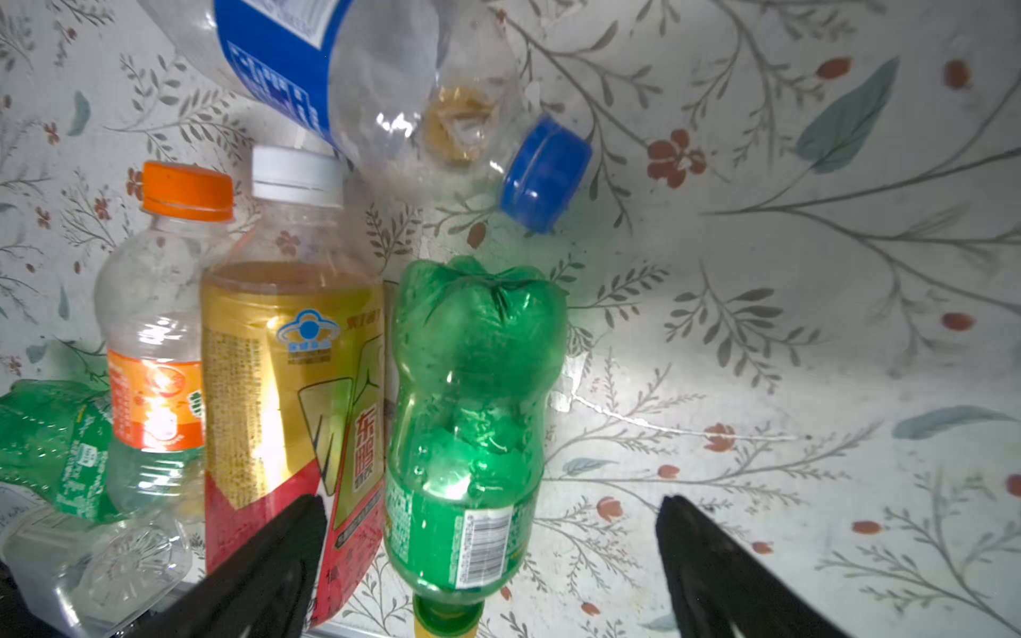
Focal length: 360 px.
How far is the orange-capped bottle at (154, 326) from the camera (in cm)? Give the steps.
Physical size ~ 14.9 cm
Edges: (133, 511), (174, 163)
Size in pixels = sqrt((174 - 133)**2 + (511 - 163)**2) = 350 px
Depth = focal length * physical size / size in pixels = 360 * 14.9 / 350 = 15.3 cm
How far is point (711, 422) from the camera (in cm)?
14.5
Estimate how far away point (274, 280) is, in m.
0.121
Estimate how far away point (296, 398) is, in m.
0.126
